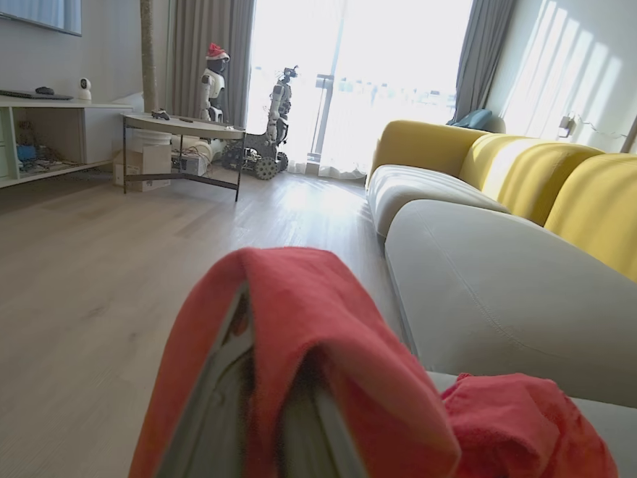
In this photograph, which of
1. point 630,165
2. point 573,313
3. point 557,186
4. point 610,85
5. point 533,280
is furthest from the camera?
point 610,85

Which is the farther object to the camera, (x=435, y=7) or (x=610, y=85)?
(x=435, y=7)

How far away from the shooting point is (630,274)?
114.3cm

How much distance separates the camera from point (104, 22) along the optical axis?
240.8 cm

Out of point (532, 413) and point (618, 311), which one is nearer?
point (532, 413)

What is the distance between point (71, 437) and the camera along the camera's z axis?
63.3 centimetres

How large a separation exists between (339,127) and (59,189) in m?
2.665

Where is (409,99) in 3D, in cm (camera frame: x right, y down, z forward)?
(86.4, -135.2, 363.9)

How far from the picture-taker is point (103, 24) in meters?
2.396

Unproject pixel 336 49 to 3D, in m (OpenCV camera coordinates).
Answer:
(0.170, -1.881, 3.601)

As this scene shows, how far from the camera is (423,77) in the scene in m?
3.582

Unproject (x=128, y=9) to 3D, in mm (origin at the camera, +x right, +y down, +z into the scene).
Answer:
(-1532, -1879, 2659)

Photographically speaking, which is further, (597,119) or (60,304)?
(597,119)

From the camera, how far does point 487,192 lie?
2185mm

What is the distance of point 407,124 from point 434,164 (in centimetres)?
34.5

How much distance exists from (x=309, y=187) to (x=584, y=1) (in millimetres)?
2134

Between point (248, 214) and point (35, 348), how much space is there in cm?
145.0

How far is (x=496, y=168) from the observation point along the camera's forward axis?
216.9 cm

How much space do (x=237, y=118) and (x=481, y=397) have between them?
12.220 feet

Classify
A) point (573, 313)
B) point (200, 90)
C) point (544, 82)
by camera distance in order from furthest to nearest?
1. point (200, 90)
2. point (544, 82)
3. point (573, 313)

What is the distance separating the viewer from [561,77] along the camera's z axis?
2416mm

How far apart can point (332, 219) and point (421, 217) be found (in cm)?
102.4

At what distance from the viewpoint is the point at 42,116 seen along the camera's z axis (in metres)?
1.852
